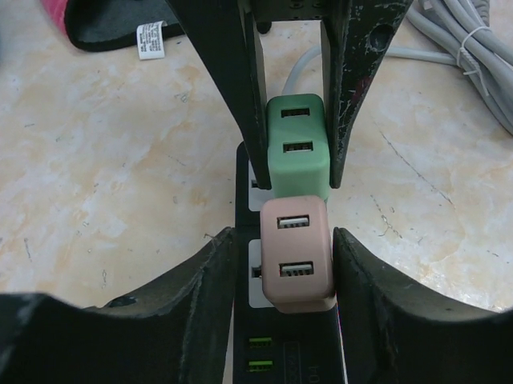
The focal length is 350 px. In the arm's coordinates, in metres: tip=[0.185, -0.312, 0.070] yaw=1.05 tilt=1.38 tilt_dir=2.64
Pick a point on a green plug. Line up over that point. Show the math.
Green plug: at (299, 159)
Spot straight below the gripper: (284, 236)
Gap right in the image ≈ 0.009 m
Gap up in the image ≈ 0.023 m
Image right, in the arm's axes = (cos(yaw), sin(yaw)) = (cos(1.05), sin(1.05)) = (0.498, 0.867)
Image up, in the arm's axes = (-sin(yaw), cos(yaw)) = (-0.867, 0.498)
Move = gap right × image right + gap up × image up = 0.009 × (0.498, 0.867) + 0.023 × (-0.867, 0.498) = (-0.015, 0.019) m
Target = tip + move = (0.185, -0.312) + (-0.015, 0.019) = (0.170, -0.293) m
Length of the move = √((-0.015)² + 0.019²) = 0.024 m
Lined up already (within 0.02 m)? 0.024 ≥ 0.02, so no
